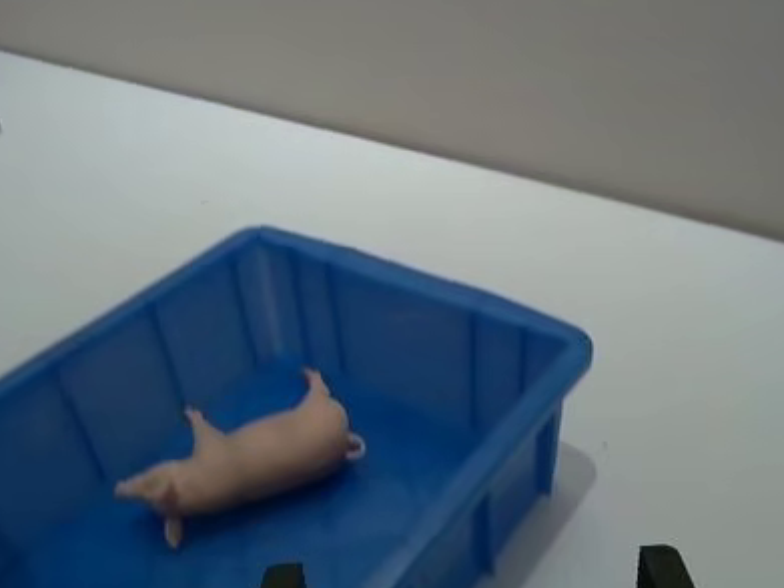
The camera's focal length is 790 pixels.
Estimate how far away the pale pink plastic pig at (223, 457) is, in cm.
30.4
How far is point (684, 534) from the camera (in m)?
0.315
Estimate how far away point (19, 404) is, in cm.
28.8
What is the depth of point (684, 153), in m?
0.494
